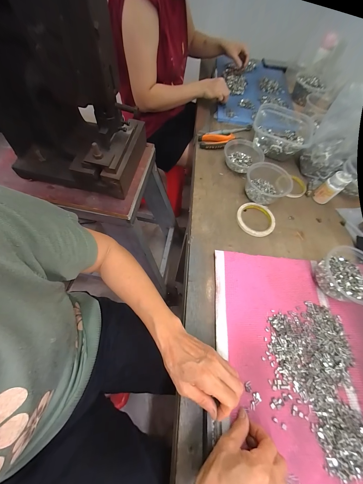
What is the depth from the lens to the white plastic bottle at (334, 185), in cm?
50.2
